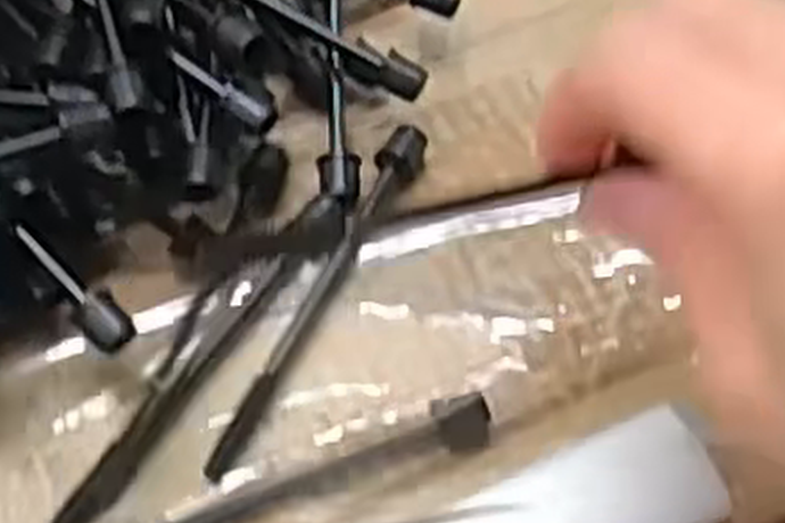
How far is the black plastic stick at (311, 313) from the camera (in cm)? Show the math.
Edge pixels: (419, 129), (204, 472)
True span ≈ 9.3 cm
Apparent span = √((419 - 204)² + (472 - 129)²) = 405 px
Focal length ≈ 1310 px
Depth = focal length × true span / apparent span = 1310 × 9.3 / 405 = 30.1 cm
